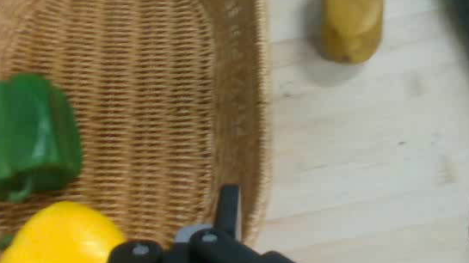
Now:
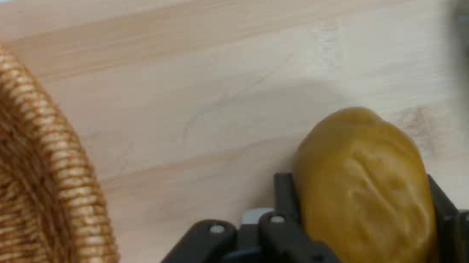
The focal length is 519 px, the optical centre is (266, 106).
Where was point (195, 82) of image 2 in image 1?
out of view
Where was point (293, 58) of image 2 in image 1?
out of view
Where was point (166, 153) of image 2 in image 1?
out of view
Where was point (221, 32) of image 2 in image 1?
out of view
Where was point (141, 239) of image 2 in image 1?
hidden
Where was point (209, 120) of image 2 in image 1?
out of view
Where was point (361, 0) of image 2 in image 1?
out of view
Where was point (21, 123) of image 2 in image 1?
out of view
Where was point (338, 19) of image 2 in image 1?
out of view
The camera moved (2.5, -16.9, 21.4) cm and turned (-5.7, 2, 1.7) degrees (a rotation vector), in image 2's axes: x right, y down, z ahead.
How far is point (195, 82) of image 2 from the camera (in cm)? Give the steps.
In image 1: out of view, so can't triangulate
Estimated depth: about 23.2 cm
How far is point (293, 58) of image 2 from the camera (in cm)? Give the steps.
In image 1: out of view, so can't triangulate
Estimated depth: about 23.4 cm
